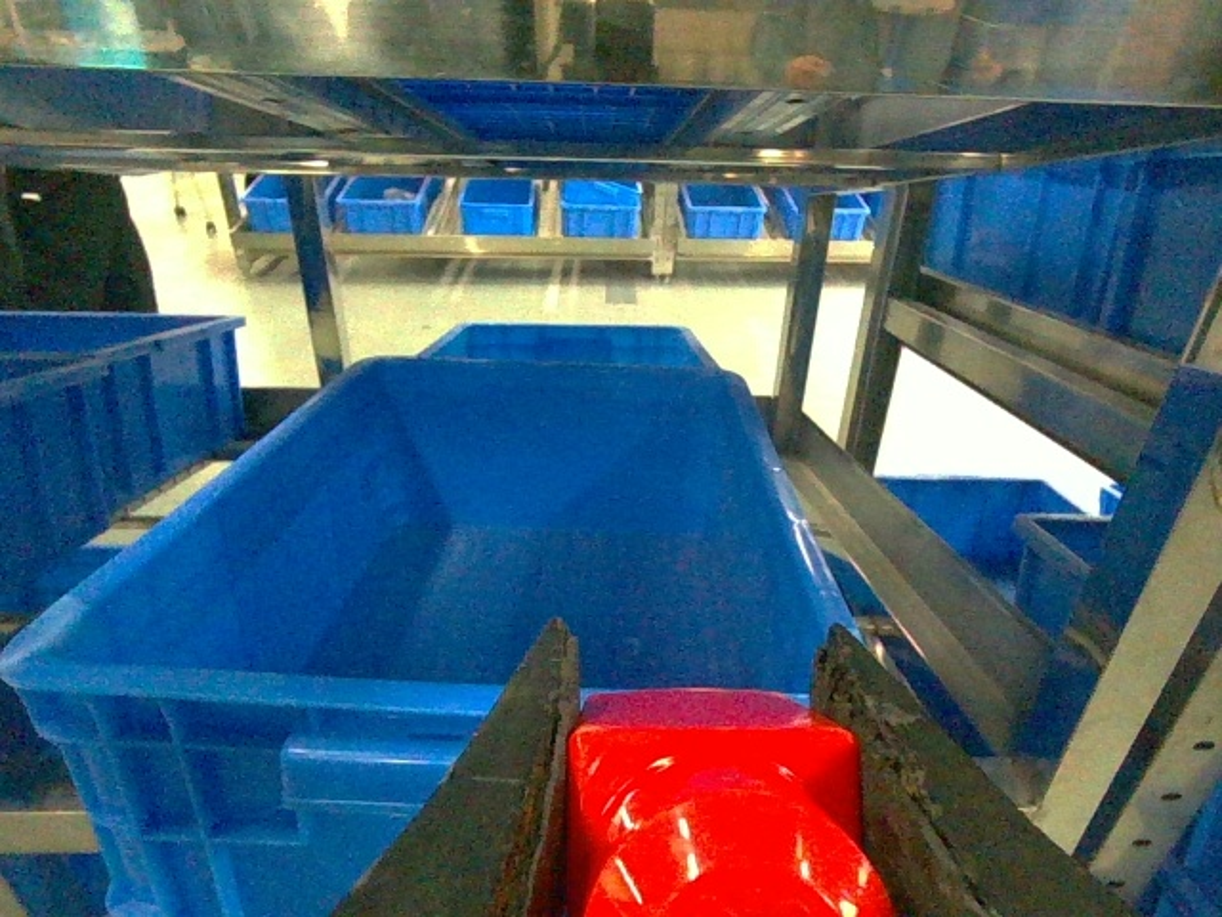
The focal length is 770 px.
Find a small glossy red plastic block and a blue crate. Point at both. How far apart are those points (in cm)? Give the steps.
Small glossy red plastic block: at (715, 801), depth ≈ 6.8 cm
Blue crate: at (325, 619), depth ≈ 55.1 cm
Offset across the image ≈ 23.1 cm
Depth offset = 55.1 - 6.8 = 48.3 cm
Straight-line distance = √(offset across the image² + depth offset²) = √(23.1² + 48.3²) = 53.5 cm
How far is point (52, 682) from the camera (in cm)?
26.5
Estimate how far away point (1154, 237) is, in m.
0.628
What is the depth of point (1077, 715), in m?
0.437
